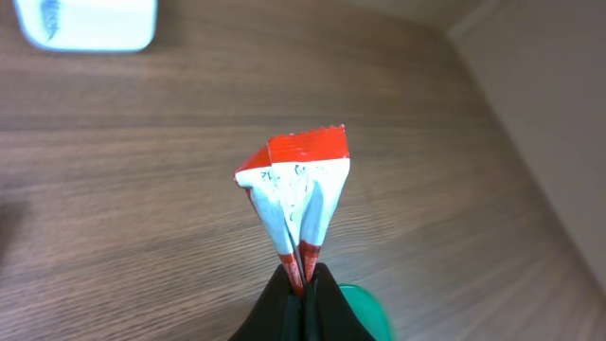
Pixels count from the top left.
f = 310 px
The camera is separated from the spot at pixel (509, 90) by 63.7 centimeters.
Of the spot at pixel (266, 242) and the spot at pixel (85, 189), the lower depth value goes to the spot at pixel (85, 189).
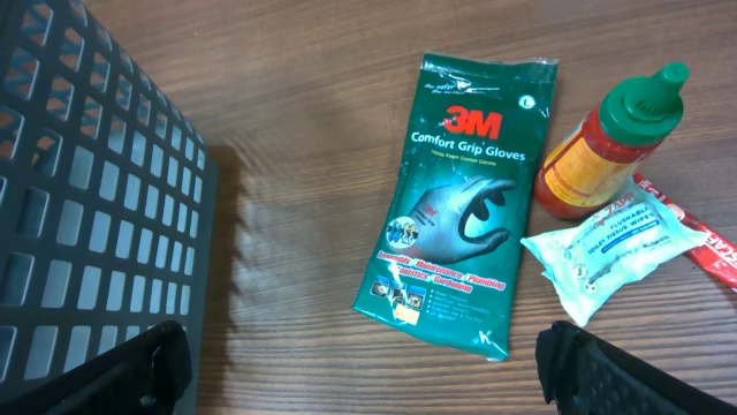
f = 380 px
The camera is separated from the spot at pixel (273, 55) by 47.7 centimeters.
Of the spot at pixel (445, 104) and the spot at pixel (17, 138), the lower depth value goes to the spot at pixel (17, 138).
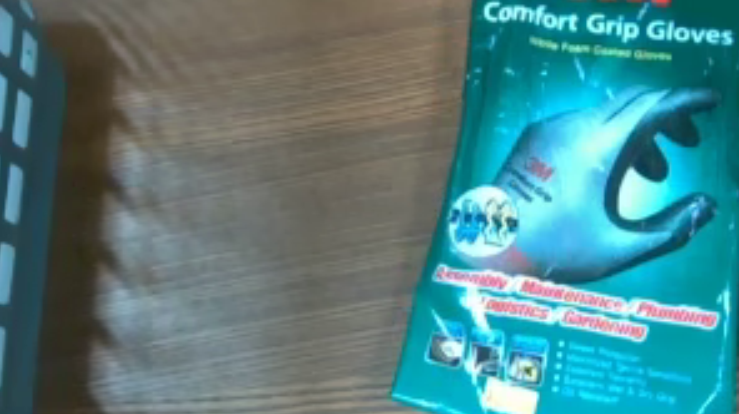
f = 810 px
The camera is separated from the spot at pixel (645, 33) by 36.1 centimeters.
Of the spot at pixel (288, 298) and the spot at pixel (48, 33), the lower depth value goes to the spot at pixel (288, 298).
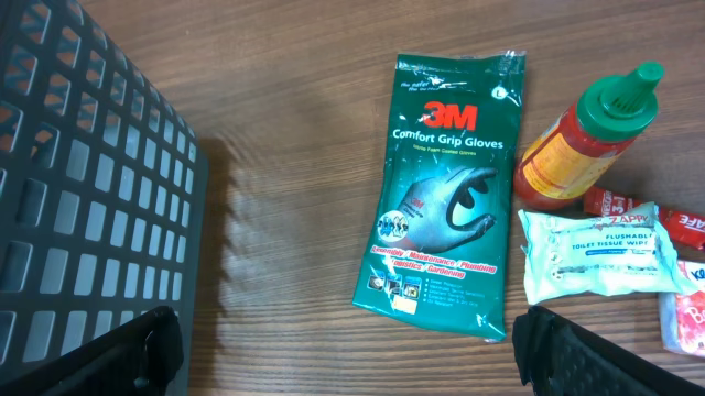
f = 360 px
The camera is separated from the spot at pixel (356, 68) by 44.2 centimeters.
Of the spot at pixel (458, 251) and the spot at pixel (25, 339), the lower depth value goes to the spot at pixel (25, 339).
